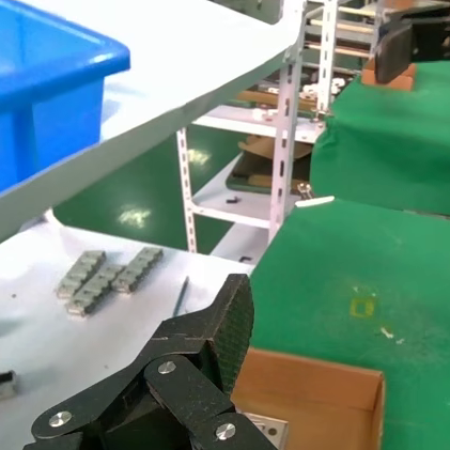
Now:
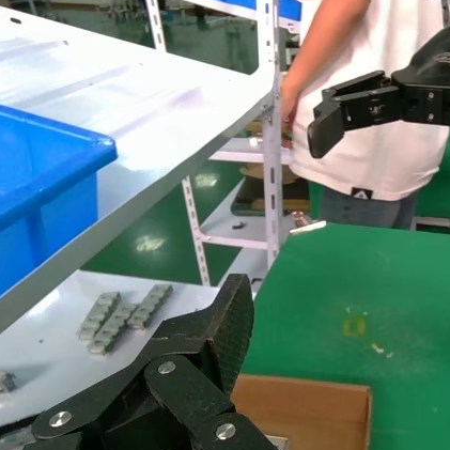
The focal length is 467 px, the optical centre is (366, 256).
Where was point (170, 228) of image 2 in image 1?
[158, 198]
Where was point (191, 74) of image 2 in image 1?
[209, 16]
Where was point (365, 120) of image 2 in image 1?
[433, 53]
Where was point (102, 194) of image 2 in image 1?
[105, 113]
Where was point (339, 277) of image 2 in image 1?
[347, 255]
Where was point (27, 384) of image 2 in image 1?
out of view
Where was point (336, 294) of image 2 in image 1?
[343, 272]
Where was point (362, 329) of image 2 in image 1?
[371, 311]
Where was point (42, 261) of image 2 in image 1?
[29, 175]
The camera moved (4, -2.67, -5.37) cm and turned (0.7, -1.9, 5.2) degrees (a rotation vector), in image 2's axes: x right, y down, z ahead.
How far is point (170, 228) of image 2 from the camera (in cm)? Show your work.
Match in image 1: (158, 198)
Lens distortion: small
Without the rotation = (158, 198) rotated by (-0.7, 1.9, -5.2) degrees = (172, 223)
Shift in y = 223 - 228 = -5 px, too small to triangulate
Depth by eye ≈ 242.1 cm
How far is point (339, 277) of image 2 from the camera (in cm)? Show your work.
Match in image 1: (347, 255)
Lens distortion: small
Without the rotation = (347, 255) rotated by (-0.7, 1.9, -5.2) degrees = (363, 262)
Shift in x = 363 - 339 = 24 px
Pixels from centre = 363 - 366 = -3 px
Depth = (focal length * move right - pixels from centre * move ahead) / shift = (467 * 4 - (-3) * (-5.37)) / 24 = (1868 - 16.11) / 24 = 1851.89 / 24 = 77.2 cm
